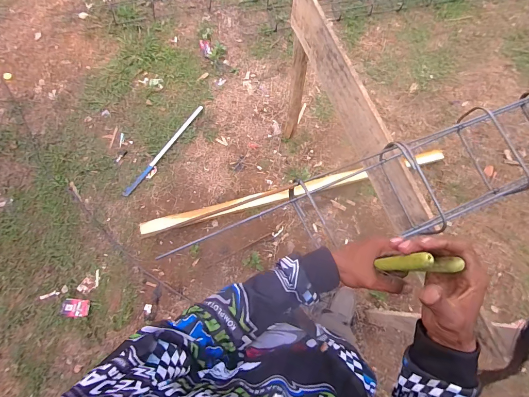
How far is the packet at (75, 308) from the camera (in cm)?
137.6
